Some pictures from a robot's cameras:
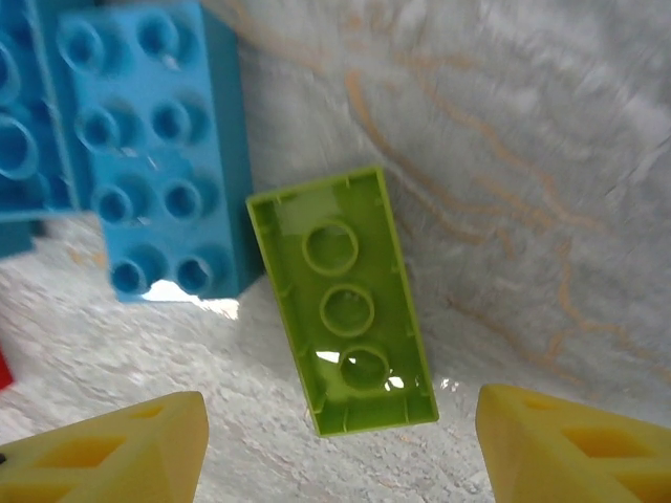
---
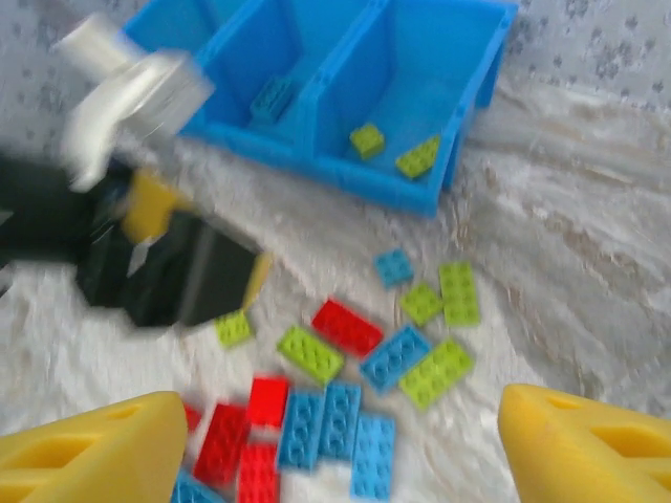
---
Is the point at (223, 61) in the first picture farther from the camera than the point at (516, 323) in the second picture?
Nope.

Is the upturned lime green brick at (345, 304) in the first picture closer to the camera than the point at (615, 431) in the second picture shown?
Nope.

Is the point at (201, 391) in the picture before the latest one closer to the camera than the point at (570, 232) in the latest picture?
Yep.

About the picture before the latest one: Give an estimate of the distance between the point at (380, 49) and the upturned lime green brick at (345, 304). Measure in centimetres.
6.1

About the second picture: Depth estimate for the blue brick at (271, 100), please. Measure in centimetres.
54.7

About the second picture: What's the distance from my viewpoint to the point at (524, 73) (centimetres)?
54.2

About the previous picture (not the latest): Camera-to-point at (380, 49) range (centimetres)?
9.6

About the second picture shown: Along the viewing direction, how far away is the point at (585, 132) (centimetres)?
48.2

